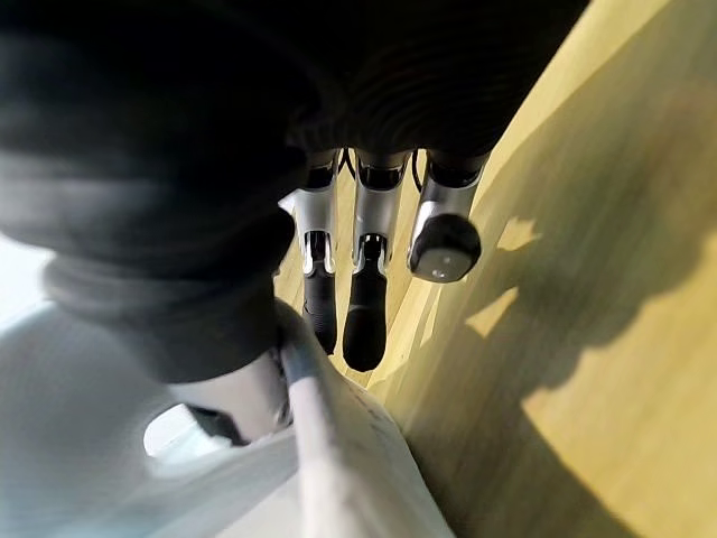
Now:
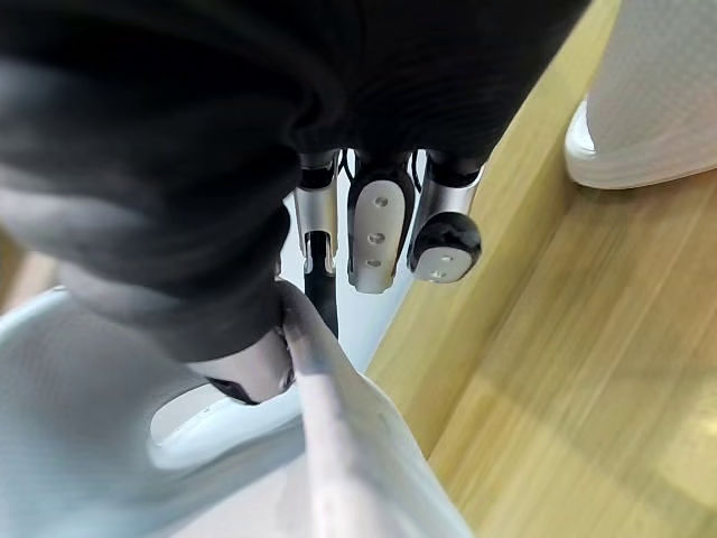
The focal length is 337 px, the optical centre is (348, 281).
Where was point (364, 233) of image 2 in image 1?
moved
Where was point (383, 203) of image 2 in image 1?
moved
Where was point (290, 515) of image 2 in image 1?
out of view
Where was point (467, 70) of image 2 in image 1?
on the gripper
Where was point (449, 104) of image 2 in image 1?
on the gripper
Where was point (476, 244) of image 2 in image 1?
on the gripper
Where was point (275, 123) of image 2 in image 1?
on the gripper
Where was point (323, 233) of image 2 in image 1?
on the gripper
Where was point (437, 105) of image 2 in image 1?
on the gripper
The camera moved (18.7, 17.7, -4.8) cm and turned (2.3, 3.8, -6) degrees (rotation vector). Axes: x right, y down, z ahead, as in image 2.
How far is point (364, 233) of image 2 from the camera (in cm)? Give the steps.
In image 1: it moved, so can't triangulate
Depth by eye ≈ 10.7 cm
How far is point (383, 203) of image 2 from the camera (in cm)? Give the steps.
In image 1: it moved, so can't triangulate
Depth by eye ≈ 9.7 cm
